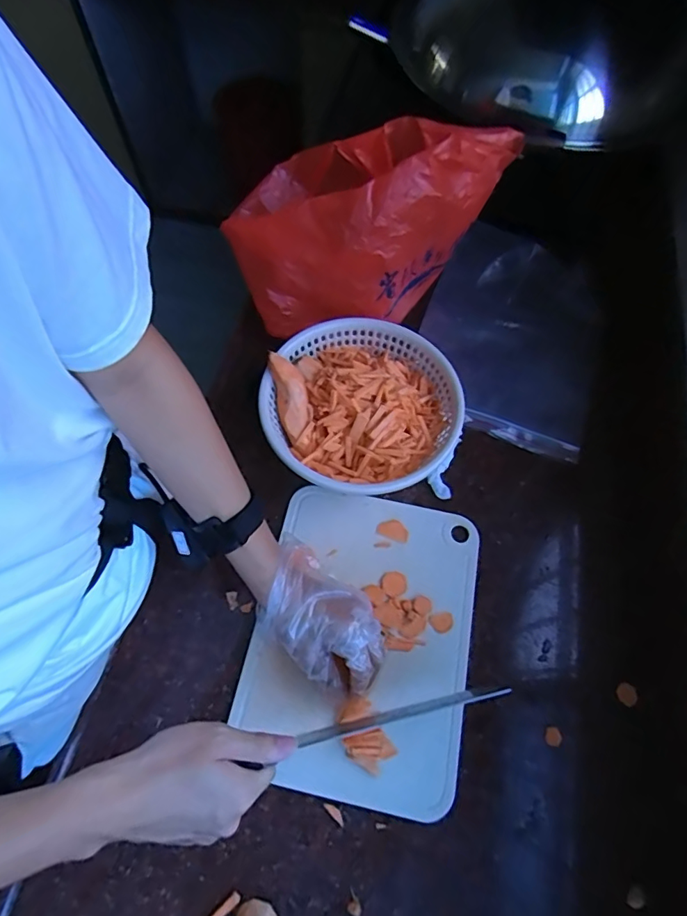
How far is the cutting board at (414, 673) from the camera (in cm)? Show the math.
Edge pixels: (406, 503), (331, 801)
Real span ~ 31.5 cm
Apparent span = sqrt((406 - 331)**2 + (801 - 503)**2) = 307 px
Focal length ~ 480 px
Depth = focal length * real span / apparent span = 480 * 31.5 / 307 = 49.3 cm
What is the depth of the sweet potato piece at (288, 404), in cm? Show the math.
Edge pixels: (274, 353), (294, 444)
Real span ~ 10.3 cm
Apparent span = sqrt((294 - 274)**2 + (444 - 353)**2) = 93 px
Depth = focal length * real span / apparent span = 480 * 10.3 / 93 = 53.2 cm
